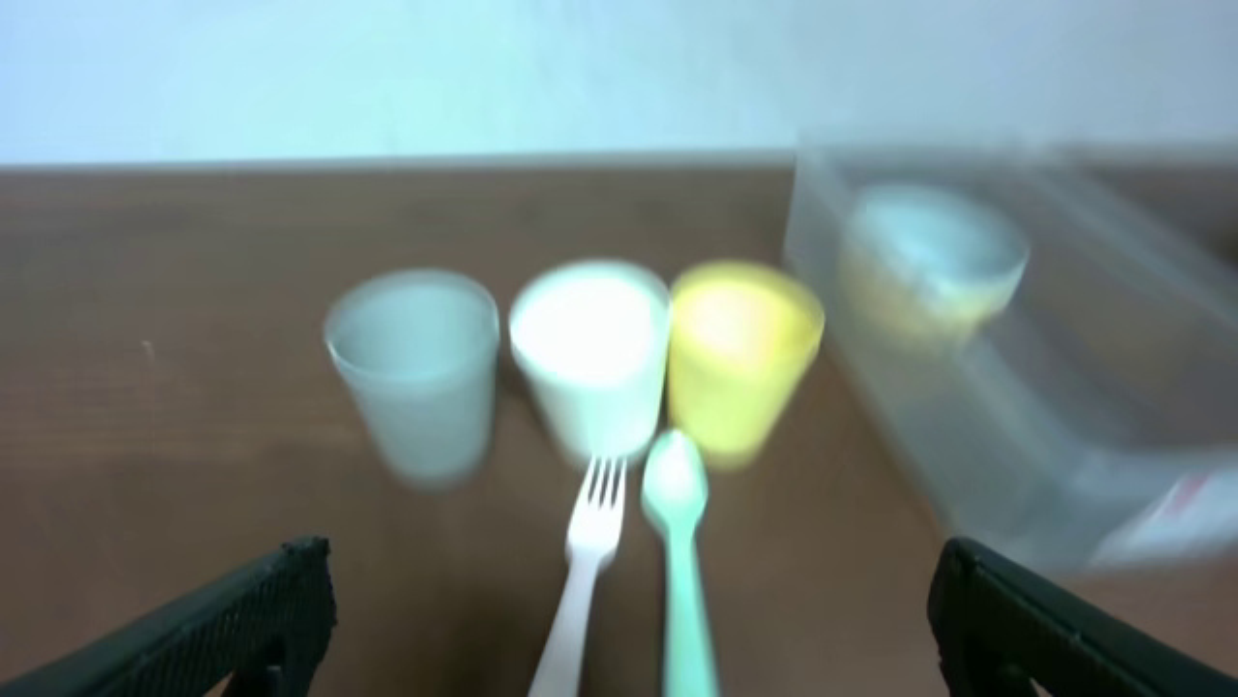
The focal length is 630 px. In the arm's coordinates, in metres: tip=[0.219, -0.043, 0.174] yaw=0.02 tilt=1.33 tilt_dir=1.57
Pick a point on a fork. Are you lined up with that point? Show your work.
Fork: pixel (594, 525)
Spot straight below the gripper: below the picture
Error right in the picture ≈ 0.003 m
Error up in the picture ≈ 0.133 m
Picture right, in the arm's axes = (cos(yaw), sin(yaw)) = (cos(0.02), sin(0.02)) = (1.000, 0.020)
Picture up, in the arm's axes = (-sin(yaw), cos(yaw)) = (-0.020, 1.000)
Move = error right × picture right + error up × picture up = 0.003 × (1.000, 0.020) + 0.133 × (-0.020, 1.000) = (0.000, 0.133) m
New position = tip + move = (0.219, -0.043) + (0.000, 0.133) = (0.219, 0.090) m
Length of the move = √(0.000² + 0.133²) = 0.133 m
Lined up (within 0.02 m)? 0.133 ≥ 0.02, so no
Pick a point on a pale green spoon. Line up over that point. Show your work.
Pale green spoon: pixel (677, 486)
Spot straight below the gripper: below the picture
Error right in the picture ≈ 0.045 m
Error up in the picture ≈ 0.154 m
Picture right, in the arm's axes = (cos(yaw), sin(yaw)) = (cos(0.02), sin(0.02)) = (1.000, 0.020)
Picture up, in the arm's axes = (-sin(yaw), cos(yaw)) = (-0.020, 1.000)
Move = error right × picture right + error up × picture up = 0.045 × (1.000, 0.020) + 0.154 × (-0.020, 1.000) = (0.042, 0.155) m
New position = tip + move = (0.219, -0.043) + (0.042, 0.155) = (0.261, 0.112) m
Length of the move = √(0.042² + 0.155²) = 0.161 m
Lined up before the move (within 0.02 m)? 0.161 ≥ 0.02, so no
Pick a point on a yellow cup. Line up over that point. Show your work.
Yellow cup: pixel (745, 312)
Spot straight below the gripper: below the picture
Error right in the picture ≈ 0.079 m
Error up in the picture ≈ 0.229 m
Picture right, in the arm's axes = (cos(yaw), sin(yaw)) = (cos(0.02), sin(0.02)) = (1.000, 0.020)
Picture up, in the arm's axes = (-sin(yaw), cos(yaw)) = (-0.020, 1.000)
Move = error right × picture right + error up × picture up = 0.079 × (1.000, 0.020) + 0.229 × (-0.020, 1.000) = (0.074, 0.231) m
New position = tip + move = (0.219, -0.043) + (0.074, 0.231) = (0.293, 0.188) m
Length of the move = √(0.074² + 0.231²) = 0.243 m
Lined up before the move (within 0.02 m)? 0.243 ≥ 0.02, so no
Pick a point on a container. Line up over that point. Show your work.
Container: pixel (1041, 378)
Spot straight below the gripper: below the picture
Error right in the picture ≈ 0.307 m
Error up in the picture ≈ 0.268 m
Picture right, in the arm's axes = (cos(yaw), sin(yaw)) = (cos(0.02), sin(0.02)) = (1.000, 0.020)
Picture up, in the arm's axes = (-sin(yaw), cos(yaw)) = (-0.020, 1.000)
Move = error right × picture right + error up × picture up = 0.307 × (1.000, 0.020) + 0.268 × (-0.020, 1.000) = (0.302, 0.274) m
New position = tip + move = (0.219, -0.043) + (0.302, 0.274) = (0.521, 0.231) m
Length of the move = √(0.302² + 0.274²) = 0.408 m
Lined up before the move (within 0.02 m)? 0.408 ≥ 0.02, so no
